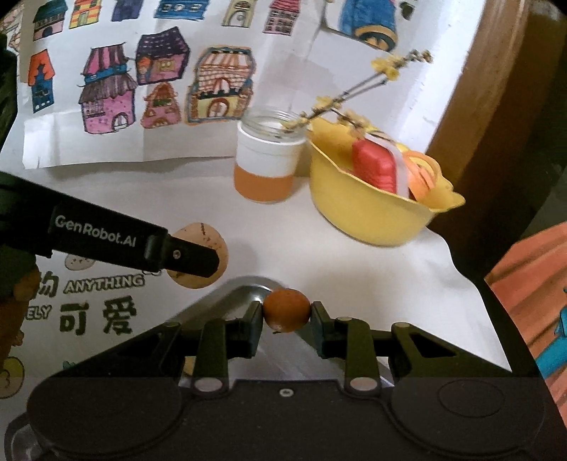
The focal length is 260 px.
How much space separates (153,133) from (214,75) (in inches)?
4.05

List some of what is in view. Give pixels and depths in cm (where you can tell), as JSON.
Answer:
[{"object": "metal tray", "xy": [247, 289], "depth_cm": 23.7}, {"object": "small orange fruit", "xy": [286, 309], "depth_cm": 13.7}, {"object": "yellow bowl", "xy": [361, 209], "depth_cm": 27.7}, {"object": "glass jar", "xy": [268, 159]}]

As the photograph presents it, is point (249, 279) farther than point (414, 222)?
No

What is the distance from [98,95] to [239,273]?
0.270 meters

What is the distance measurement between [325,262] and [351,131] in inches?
6.30

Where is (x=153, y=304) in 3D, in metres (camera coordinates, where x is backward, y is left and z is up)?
(-0.210, 0.118, -0.053)

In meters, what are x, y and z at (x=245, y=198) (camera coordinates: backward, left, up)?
(-0.346, 0.054, 0.062)

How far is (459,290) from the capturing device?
315 mm

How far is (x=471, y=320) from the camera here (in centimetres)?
28.1

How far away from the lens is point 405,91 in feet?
1.180

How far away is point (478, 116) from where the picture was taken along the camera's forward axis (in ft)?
0.914

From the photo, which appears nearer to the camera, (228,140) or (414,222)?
(414,222)

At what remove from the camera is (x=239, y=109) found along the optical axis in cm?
30.6

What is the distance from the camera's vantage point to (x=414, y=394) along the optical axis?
0.157 feet

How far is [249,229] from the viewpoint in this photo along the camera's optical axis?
0.307 metres

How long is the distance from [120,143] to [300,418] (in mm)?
345

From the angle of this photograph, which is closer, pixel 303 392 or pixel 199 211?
pixel 303 392

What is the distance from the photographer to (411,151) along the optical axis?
0.323m
